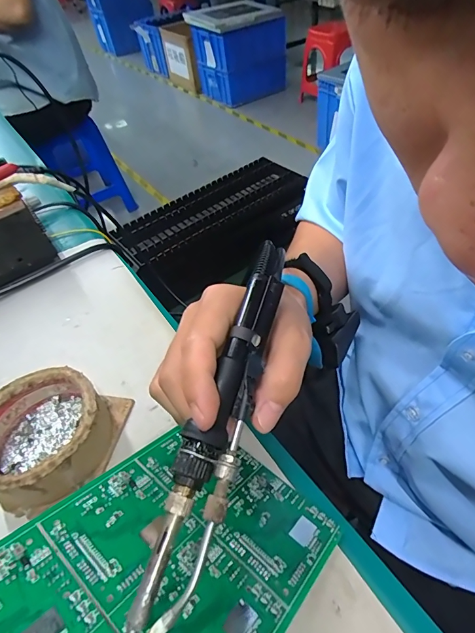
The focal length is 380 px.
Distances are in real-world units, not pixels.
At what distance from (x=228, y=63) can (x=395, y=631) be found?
286.3cm

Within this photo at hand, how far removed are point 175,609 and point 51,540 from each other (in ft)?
0.26

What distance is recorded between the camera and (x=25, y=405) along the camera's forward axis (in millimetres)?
313

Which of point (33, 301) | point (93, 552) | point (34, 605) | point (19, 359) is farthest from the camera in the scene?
point (33, 301)

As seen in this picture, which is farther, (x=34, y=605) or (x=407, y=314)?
(x=407, y=314)

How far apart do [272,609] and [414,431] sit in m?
0.20

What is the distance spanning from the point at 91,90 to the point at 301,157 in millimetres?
1117

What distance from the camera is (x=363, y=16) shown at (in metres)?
0.09

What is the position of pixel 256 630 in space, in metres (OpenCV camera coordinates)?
(0.010, 0.145, 0.189)

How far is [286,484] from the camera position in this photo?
25.9 centimetres

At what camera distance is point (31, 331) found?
0.38 metres

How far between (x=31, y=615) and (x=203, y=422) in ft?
0.35

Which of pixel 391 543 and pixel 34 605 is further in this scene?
pixel 391 543

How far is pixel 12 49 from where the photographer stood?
1.21 m

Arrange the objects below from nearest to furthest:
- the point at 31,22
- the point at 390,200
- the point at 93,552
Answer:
the point at 93,552 < the point at 390,200 < the point at 31,22

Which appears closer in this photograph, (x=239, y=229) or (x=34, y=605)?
(x=34, y=605)

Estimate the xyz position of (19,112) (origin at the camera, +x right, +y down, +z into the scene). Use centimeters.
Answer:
(-73.2, -69.2, 128.6)

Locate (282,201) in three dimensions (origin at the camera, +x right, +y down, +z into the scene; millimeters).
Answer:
(95, -243, 776)

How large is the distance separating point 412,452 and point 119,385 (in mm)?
263

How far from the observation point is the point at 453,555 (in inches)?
14.56

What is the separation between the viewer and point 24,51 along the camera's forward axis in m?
1.24

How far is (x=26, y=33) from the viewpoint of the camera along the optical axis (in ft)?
4.09

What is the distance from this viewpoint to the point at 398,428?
35.3 centimetres
